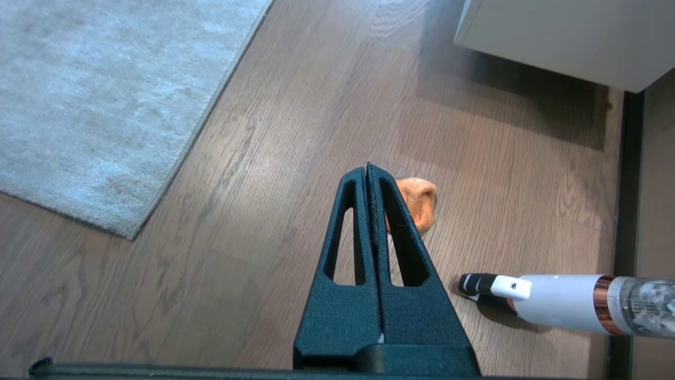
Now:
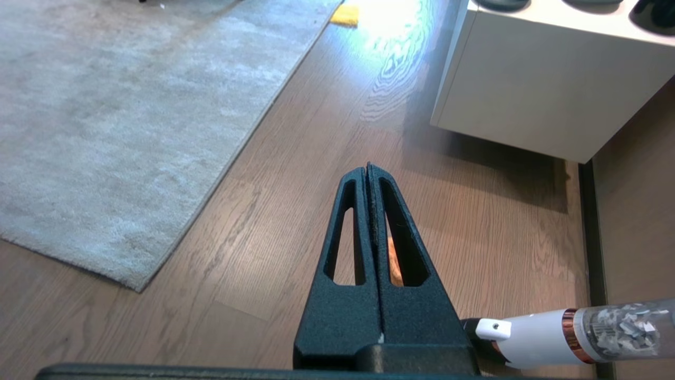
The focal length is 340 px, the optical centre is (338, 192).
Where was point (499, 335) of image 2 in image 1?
[516, 295]
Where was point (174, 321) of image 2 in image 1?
[171, 269]
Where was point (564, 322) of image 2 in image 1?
[596, 291]
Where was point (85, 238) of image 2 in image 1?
[66, 182]
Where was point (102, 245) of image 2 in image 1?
[85, 189]
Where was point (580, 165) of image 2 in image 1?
[626, 93]
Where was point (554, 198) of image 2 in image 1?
[590, 132]
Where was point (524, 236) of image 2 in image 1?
[550, 177]
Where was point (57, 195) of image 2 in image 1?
[28, 132]
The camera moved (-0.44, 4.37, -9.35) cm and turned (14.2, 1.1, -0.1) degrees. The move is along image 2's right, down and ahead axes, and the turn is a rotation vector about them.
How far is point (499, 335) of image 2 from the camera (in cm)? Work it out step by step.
In image 1: (516, 295)
Lens distortion: small
Without the rotation = (516, 295) rotated by (-14.2, -1.1, 0.1) degrees = (528, 395)
Disparity in y = 395 - 335 = 60 px
Pixels from centre = 395 - 192 = 203 px
Depth = (focal length * move down - pixels from centre * move ahead) / disparity = (340 * 4.37 - 203 * (-9.35)) / 60 = (1485.8 - (-1898.05)) / 60 = 3383.85 / 60 = 56.4 cm
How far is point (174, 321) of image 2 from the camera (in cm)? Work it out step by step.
In image 1: (171, 269)
Lens distortion: small
Without the rotation = (171, 269) rotated by (-14.2, -1.1, 0.1) degrees = (146, 366)
Disparity in y = 366 - 321 = 45 px
Pixels from centre = 366 - 192 = 174 px
Depth = (focal length * move down - pixels from centre * move ahead) / disparity = (340 * 4.37 - 174 * (-9.35)) / 45 = (1485.8 - (-1626.9)) / 45 = 3112.7 / 45 = 69.2 cm
